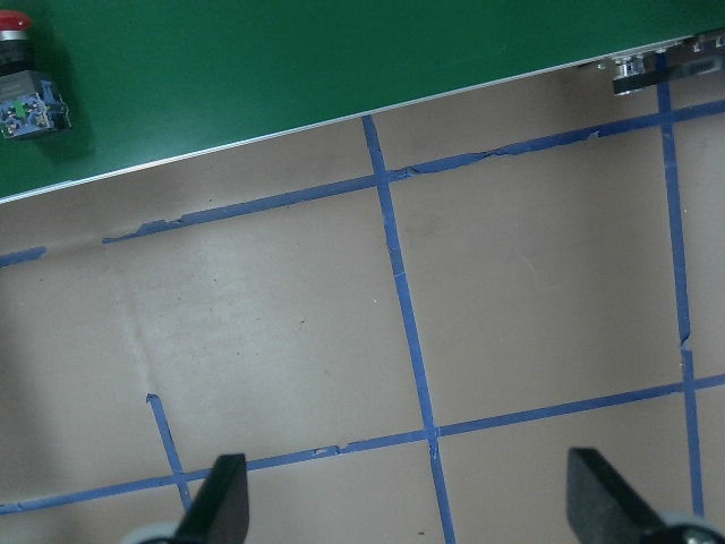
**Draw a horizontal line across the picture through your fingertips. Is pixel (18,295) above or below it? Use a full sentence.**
In the picture, pixel (18,295) is above the fingertips.

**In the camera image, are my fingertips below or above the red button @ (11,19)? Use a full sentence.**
The fingertips appear below the red button @ (11,19) in the camera image.

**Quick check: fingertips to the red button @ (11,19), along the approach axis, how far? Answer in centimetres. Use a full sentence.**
Along where the gripper points, the separation between its tips and the red button @ (11,19) is 20.9 centimetres.

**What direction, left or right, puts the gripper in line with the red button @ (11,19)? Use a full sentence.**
To reach the red button @ (11,19), the hand has to go left.

